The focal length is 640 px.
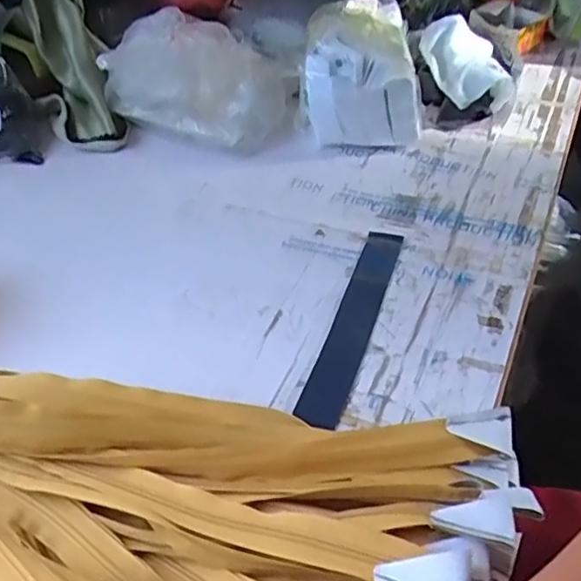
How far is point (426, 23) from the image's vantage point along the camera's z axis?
35.72 inches

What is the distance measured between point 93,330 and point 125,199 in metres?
0.18

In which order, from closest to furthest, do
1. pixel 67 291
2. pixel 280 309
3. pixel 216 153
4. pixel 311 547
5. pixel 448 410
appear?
1. pixel 311 547
2. pixel 448 410
3. pixel 280 309
4. pixel 67 291
5. pixel 216 153

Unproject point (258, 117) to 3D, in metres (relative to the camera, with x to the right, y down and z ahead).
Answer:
(-0.038, -0.209, 0.772)

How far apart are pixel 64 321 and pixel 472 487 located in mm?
466

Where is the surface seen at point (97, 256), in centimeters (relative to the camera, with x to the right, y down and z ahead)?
(-21.4, -3.8, 72.0)

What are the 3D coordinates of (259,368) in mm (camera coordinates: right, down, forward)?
(-28, 70, 575)

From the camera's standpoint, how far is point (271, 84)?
76.6 cm

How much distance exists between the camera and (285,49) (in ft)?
2.93

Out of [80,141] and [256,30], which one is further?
[256,30]

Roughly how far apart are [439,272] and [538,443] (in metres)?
0.34

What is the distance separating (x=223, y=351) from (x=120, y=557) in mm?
222

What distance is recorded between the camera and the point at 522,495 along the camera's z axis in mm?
421

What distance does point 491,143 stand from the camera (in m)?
0.76

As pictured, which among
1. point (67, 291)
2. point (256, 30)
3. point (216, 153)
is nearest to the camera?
point (67, 291)

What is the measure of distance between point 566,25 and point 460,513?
2.633 ft

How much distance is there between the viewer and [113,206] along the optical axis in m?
0.77

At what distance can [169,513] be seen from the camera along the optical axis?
424mm

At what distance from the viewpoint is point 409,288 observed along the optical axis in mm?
611

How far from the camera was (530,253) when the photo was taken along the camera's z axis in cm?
63.5

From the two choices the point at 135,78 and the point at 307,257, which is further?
the point at 135,78

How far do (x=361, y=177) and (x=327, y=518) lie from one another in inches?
16.81

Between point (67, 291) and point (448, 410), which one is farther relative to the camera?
point (67, 291)
